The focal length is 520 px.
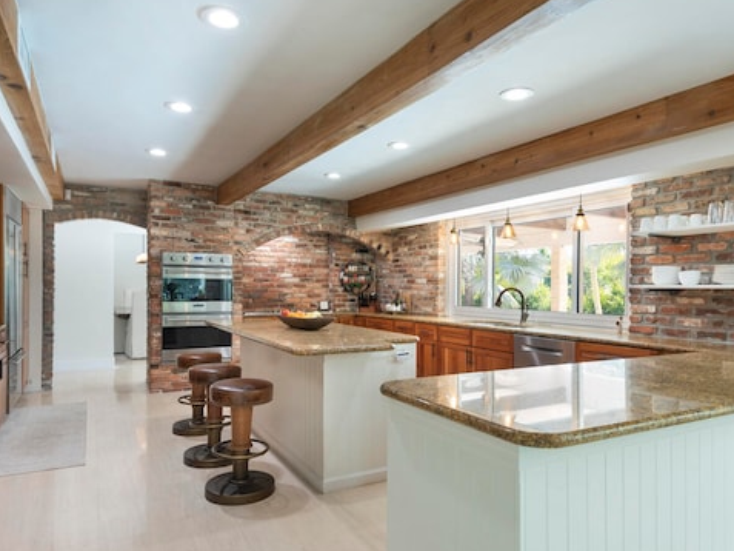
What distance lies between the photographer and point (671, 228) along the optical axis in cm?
350

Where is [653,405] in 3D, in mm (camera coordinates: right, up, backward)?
(860, -391, -1532)

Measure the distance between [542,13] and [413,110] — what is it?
1.67 m

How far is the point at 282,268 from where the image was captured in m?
7.46

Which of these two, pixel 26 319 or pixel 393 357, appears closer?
pixel 393 357

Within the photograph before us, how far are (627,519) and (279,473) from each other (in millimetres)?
2484

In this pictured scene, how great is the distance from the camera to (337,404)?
325 cm

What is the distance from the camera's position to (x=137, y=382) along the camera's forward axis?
22.3 feet

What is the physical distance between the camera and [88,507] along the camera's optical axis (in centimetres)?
300

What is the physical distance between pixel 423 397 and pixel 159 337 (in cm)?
514

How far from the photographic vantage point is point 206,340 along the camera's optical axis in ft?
20.8

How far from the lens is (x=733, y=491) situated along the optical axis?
1780mm

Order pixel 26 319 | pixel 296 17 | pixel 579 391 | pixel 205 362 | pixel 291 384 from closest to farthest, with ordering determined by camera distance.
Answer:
pixel 579 391, pixel 296 17, pixel 291 384, pixel 205 362, pixel 26 319

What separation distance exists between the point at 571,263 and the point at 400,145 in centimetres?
203

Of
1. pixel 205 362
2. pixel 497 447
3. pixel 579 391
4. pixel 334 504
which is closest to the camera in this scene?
pixel 497 447

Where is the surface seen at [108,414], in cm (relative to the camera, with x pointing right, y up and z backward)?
(-246, -133, -510)

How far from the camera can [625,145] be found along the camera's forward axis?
3.38 metres

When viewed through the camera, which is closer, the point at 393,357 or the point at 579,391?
the point at 579,391

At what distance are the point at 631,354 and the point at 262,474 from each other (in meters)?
2.59

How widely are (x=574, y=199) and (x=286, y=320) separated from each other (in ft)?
9.39

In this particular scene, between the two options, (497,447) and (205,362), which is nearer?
(497,447)

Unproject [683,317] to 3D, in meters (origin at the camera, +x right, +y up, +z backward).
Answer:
(2.27, -0.30, -3.66)

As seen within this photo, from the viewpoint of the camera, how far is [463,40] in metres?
2.15
